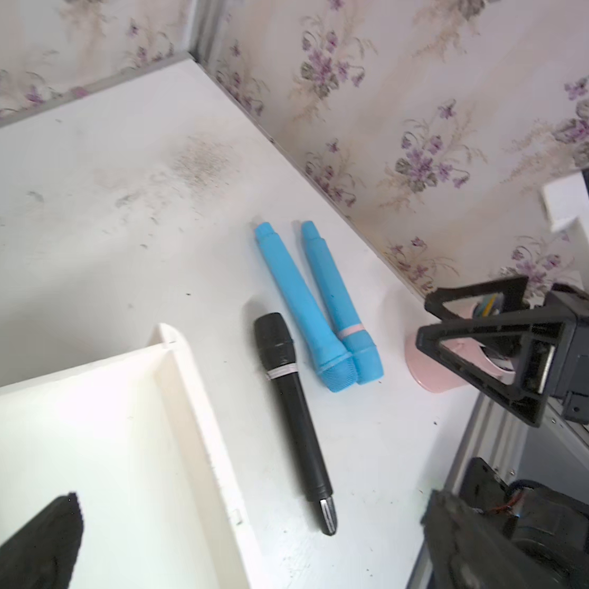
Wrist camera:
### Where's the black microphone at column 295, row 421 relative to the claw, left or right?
Right, judging by the image.

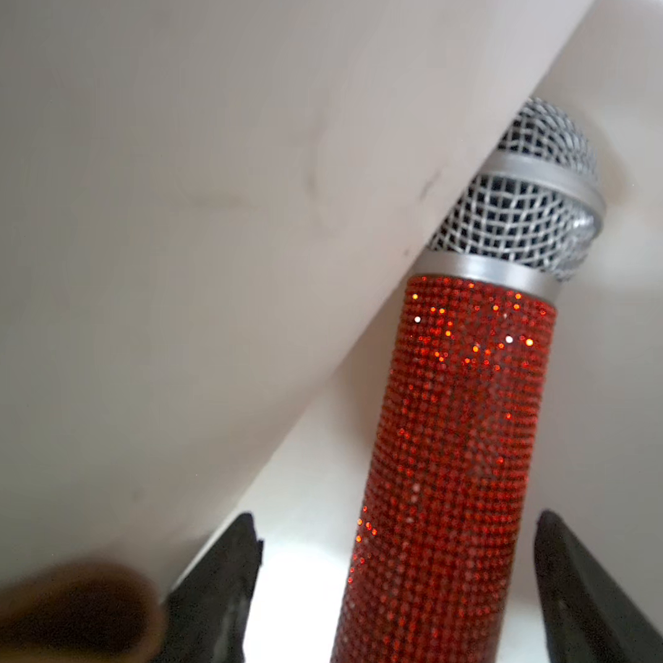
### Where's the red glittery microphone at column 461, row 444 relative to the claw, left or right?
Right, judging by the image.

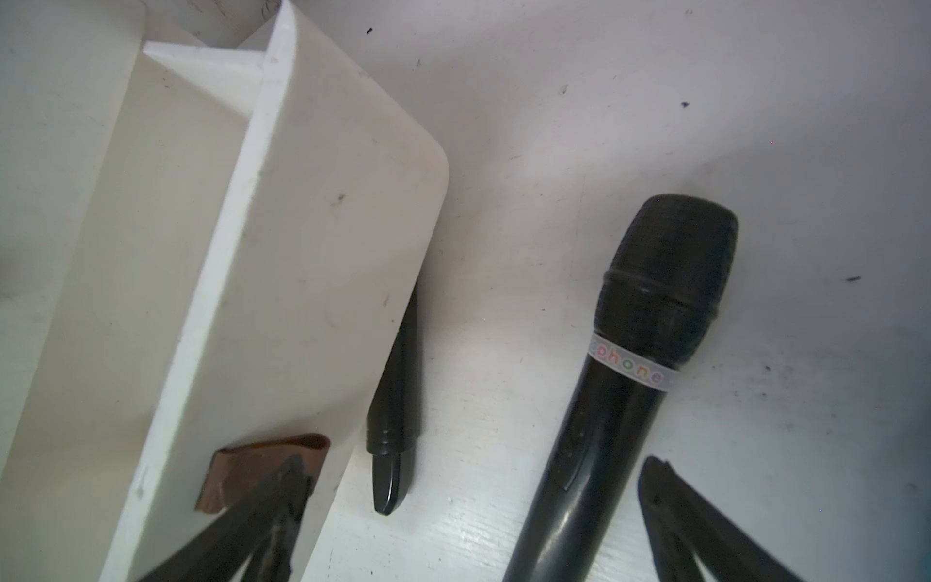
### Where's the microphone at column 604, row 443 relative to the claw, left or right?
Right, judging by the image.

